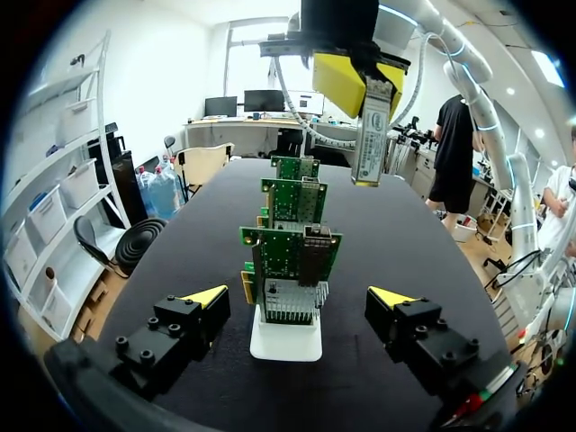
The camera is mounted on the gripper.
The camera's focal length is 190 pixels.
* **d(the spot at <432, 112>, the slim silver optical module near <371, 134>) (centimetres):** 339.1
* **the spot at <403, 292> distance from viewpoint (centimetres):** 24.9
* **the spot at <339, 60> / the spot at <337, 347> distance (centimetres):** 25.9
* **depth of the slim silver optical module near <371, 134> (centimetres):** 7.8
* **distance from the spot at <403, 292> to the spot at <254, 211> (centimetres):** 32.8
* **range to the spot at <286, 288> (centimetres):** 13.8
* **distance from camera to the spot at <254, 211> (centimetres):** 39.8
